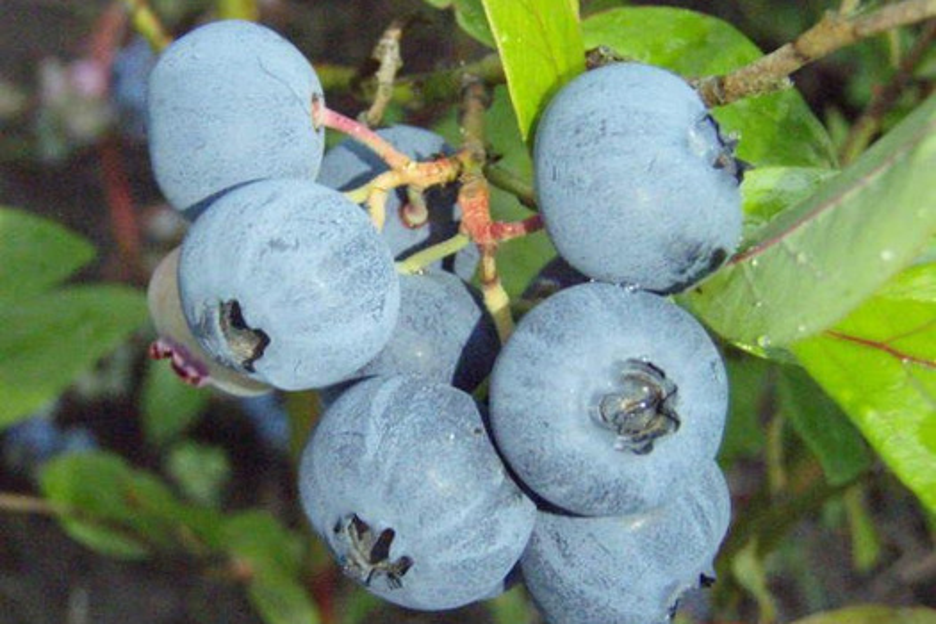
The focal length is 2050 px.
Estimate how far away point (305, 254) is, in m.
0.131
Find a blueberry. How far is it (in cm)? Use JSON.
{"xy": [607, 400], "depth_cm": 12.9}
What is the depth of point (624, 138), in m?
0.130
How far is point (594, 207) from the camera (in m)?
0.131
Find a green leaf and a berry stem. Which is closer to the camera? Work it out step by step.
Green leaf: pixel (717, 56), depth: about 16.7 cm
Berry stem: pixel (480, 202), depth: about 14.2 cm
Depths: 14.2 < 16.7
Closer: berry stem
